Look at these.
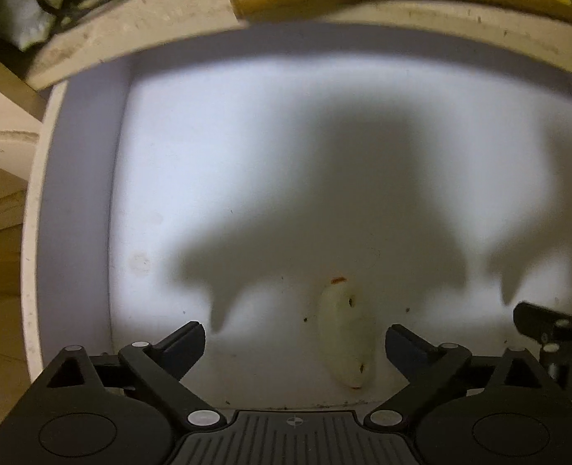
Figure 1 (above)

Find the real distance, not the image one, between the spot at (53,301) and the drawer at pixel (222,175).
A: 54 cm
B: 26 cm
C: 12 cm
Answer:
C
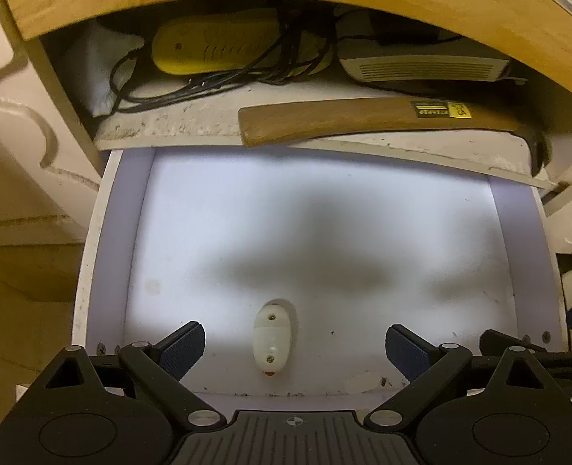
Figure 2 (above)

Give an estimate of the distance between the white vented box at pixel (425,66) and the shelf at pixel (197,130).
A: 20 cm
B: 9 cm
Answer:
A
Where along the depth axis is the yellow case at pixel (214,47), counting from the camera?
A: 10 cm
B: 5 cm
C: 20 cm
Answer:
C
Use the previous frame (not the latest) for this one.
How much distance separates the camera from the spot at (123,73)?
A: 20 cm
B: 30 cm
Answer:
A
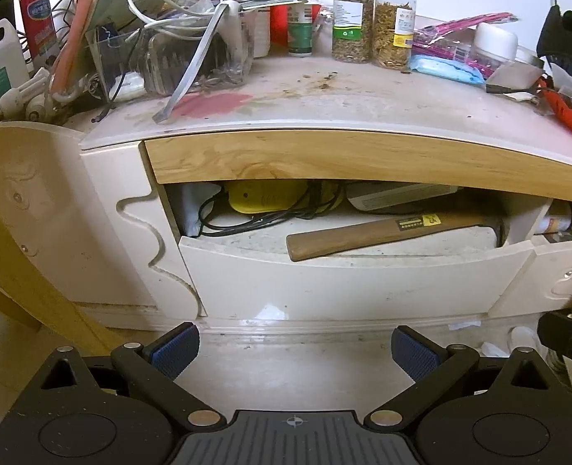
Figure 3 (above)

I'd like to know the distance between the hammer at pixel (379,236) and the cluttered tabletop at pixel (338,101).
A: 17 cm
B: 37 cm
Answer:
A
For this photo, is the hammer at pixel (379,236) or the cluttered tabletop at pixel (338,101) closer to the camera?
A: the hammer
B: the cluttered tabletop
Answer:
B
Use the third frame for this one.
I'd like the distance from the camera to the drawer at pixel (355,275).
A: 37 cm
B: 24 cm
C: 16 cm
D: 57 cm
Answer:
A
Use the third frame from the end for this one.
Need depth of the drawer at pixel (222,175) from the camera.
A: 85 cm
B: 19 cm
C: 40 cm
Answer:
B
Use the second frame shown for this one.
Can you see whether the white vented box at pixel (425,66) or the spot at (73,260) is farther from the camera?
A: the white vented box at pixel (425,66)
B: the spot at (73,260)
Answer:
B
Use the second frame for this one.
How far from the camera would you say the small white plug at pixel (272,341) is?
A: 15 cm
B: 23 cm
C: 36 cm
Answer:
B
